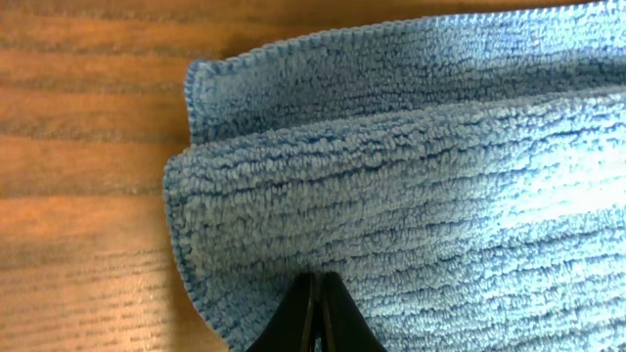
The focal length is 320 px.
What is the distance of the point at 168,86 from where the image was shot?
0.287 feet

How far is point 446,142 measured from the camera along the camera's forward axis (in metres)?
0.084

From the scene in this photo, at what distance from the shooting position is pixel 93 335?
92 mm

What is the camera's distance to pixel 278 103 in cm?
8.6

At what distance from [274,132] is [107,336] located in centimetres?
7.8

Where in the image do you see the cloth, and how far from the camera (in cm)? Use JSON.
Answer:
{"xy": [411, 176], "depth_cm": 8.5}

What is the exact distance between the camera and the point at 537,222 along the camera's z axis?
9.5cm

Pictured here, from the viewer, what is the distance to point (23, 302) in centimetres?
8.8

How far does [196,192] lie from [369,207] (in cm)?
4.5

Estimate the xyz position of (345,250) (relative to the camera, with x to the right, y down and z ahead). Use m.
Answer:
(0.008, 0.021, 0.088)

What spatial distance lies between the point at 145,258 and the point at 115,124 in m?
0.039

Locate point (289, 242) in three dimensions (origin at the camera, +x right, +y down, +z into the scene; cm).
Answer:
(-0.7, 1.8, 8.5)

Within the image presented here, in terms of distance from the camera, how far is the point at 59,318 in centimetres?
9.0

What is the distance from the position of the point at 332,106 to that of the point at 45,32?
78 mm

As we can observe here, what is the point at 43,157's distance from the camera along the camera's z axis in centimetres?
8.5
